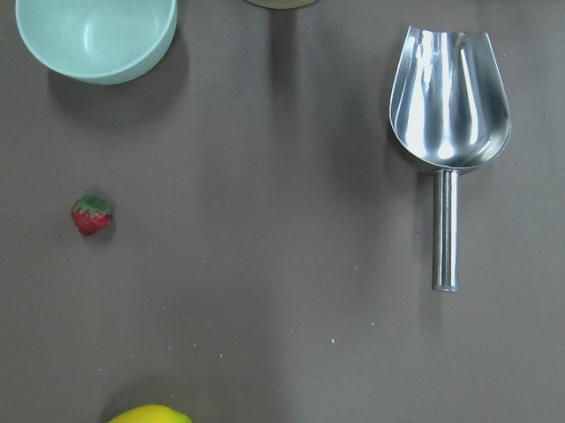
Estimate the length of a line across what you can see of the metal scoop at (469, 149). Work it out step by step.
Physical span ≈ 7.3 cm
Opposite edges: (415, 163), (506, 140)
Span in the image = √((506 - 415)² + (163 - 140)²) = 94 px
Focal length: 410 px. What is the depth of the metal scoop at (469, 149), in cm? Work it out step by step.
Depth = focal length · physical span / span in the image = 410 · 7.3 / 94 = 31.8 cm
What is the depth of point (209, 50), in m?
0.39
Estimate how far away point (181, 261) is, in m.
0.36
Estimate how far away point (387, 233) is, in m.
0.36
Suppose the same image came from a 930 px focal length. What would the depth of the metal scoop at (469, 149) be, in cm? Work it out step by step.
Depth = focal length · physical span / span in the image = 930 · 7.3 / 94 = 72.2 cm
